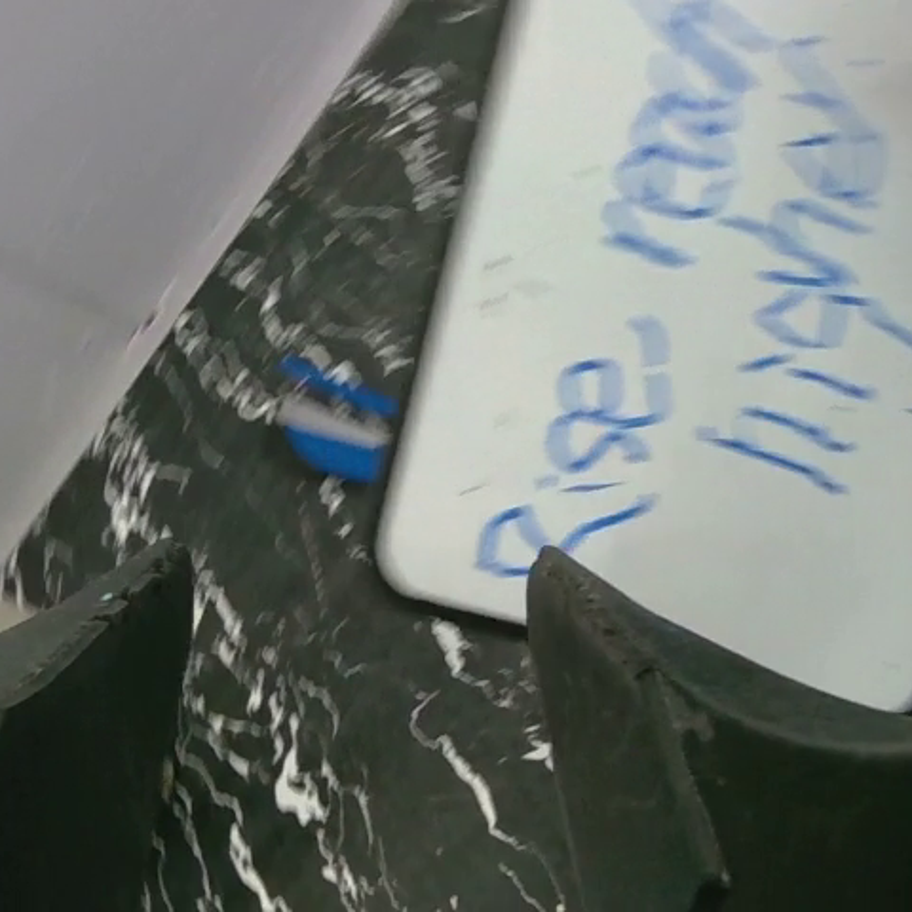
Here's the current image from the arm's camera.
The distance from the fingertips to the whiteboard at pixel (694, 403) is 152 millimeters.
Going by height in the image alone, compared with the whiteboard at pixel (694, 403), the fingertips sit lower.
